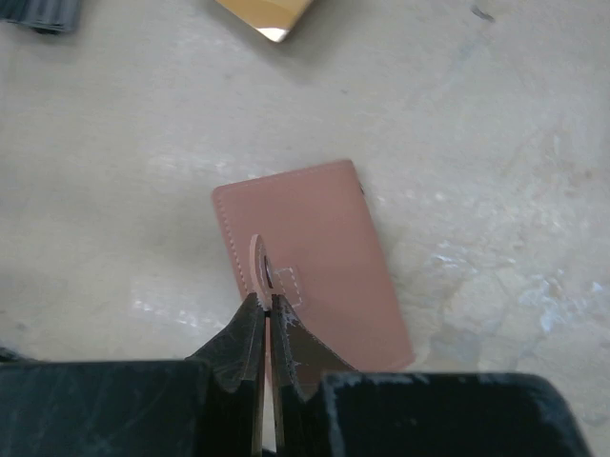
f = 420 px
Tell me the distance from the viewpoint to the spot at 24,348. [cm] 26.5 cm
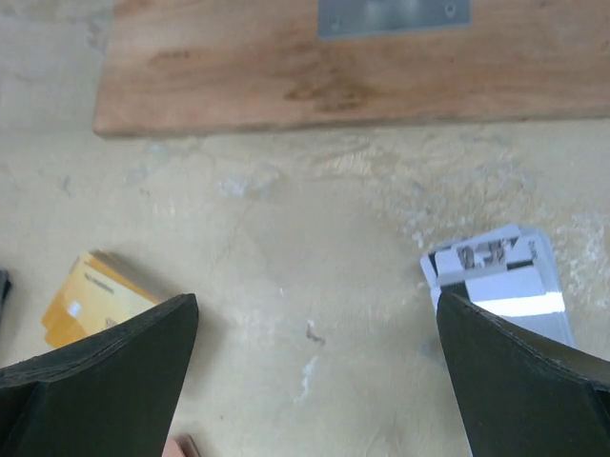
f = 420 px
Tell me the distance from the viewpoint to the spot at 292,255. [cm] 26.8 cm
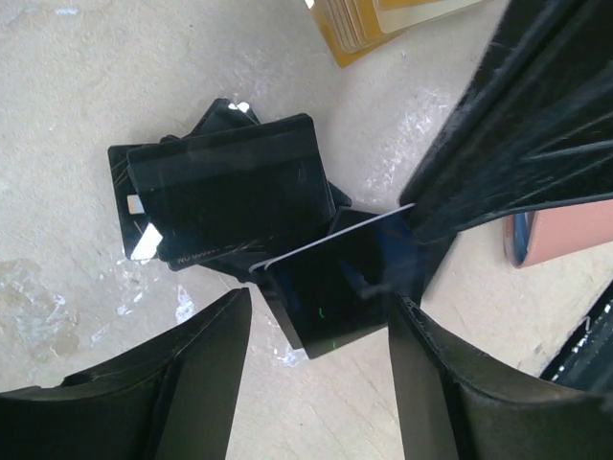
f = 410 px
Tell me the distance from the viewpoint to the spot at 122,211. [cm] 19.6 cm
